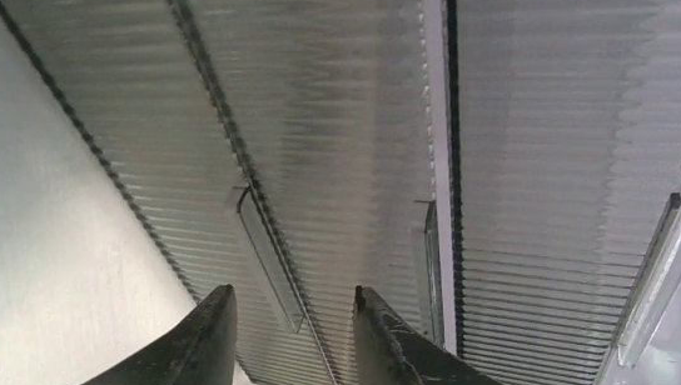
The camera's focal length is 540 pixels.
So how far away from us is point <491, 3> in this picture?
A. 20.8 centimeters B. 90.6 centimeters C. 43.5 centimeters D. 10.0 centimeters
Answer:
D
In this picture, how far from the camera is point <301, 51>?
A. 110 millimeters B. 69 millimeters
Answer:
A
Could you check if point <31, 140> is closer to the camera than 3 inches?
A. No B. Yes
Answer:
A
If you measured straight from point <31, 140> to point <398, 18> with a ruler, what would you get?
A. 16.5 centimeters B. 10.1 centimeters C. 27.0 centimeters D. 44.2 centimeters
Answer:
B
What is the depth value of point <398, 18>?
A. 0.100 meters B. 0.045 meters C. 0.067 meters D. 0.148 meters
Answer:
A
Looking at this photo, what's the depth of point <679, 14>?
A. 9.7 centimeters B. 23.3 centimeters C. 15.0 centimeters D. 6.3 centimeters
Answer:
A
